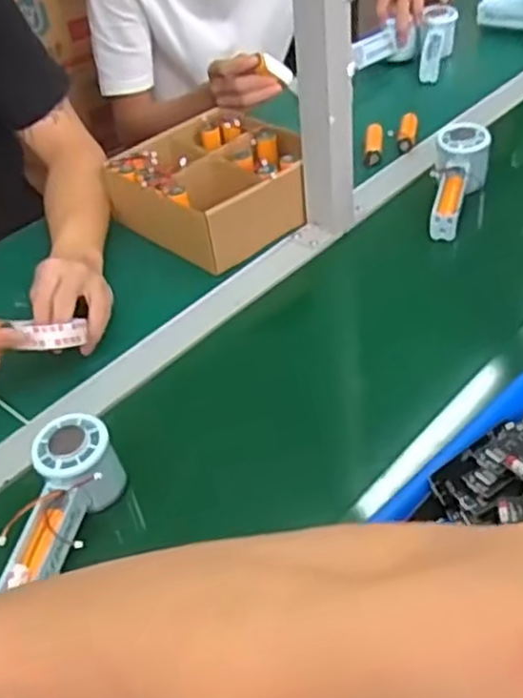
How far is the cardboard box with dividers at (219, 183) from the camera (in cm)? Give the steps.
Edge pixels: (106, 189), (304, 189)
Physical size ≈ 22.4 cm
Apparent size = 304 - 106 = 198 px
Focal length ≈ 700 px
Distance from the camera = focal length × physical size / apparent size = 700 × 22.4 / 198 = 79.2 cm
